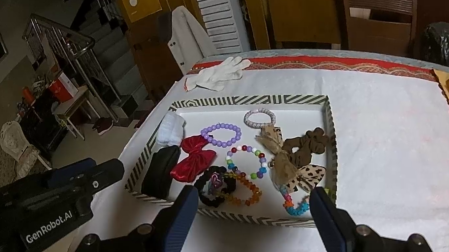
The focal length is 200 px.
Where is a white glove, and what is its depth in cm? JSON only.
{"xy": [210, 78], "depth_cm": 52.2}
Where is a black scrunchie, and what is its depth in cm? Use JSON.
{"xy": [203, 179], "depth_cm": 30.6}
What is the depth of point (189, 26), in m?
0.876
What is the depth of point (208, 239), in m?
0.250
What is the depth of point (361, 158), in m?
0.286
